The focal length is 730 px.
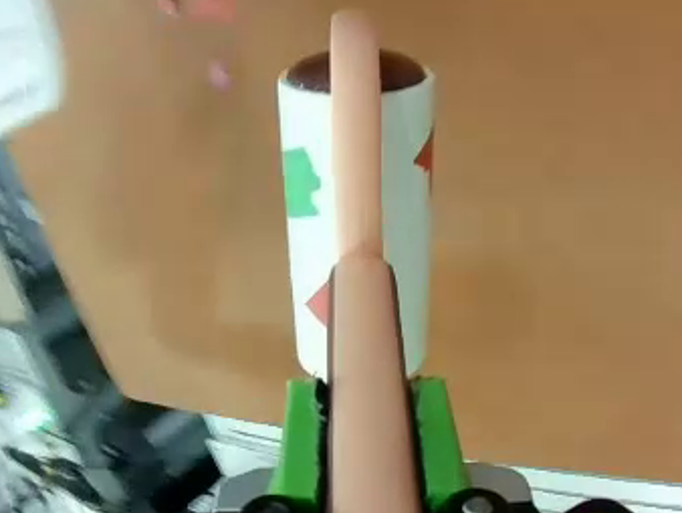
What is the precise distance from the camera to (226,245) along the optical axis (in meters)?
0.736

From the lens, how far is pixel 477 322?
55.0 centimetres

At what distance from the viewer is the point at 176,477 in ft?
7.438

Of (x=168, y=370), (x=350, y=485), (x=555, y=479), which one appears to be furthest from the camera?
(x=168, y=370)

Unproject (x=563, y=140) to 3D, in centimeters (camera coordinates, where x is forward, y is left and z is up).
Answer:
(43.4, -13.7, 7.2)

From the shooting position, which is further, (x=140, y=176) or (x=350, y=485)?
(x=140, y=176)

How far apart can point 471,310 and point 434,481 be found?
1.416 feet

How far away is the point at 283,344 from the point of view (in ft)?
2.440

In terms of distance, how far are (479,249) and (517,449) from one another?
18.1 cm

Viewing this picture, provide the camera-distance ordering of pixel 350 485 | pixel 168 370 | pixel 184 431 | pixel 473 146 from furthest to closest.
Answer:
1. pixel 184 431
2. pixel 168 370
3. pixel 473 146
4. pixel 350 485

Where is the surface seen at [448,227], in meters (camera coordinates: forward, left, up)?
(0.529, -0.078, 0.021)

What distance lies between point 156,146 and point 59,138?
23.7cm

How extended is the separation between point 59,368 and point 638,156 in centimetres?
183.3

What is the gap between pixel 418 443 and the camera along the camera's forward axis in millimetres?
135

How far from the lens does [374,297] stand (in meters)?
0.158

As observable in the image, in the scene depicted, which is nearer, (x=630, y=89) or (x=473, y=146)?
(x=630, y=89)

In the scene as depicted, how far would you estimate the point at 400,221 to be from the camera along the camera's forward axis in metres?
0.189

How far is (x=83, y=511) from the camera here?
6.736 ft

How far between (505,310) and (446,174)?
10.8 centimetres

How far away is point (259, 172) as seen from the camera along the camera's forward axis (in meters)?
0.653

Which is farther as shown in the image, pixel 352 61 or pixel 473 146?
pixel 473 146

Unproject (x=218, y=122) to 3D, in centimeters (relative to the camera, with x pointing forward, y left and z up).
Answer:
(66.0, 11.3, 12.3)

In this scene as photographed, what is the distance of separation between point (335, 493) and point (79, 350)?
2.031m
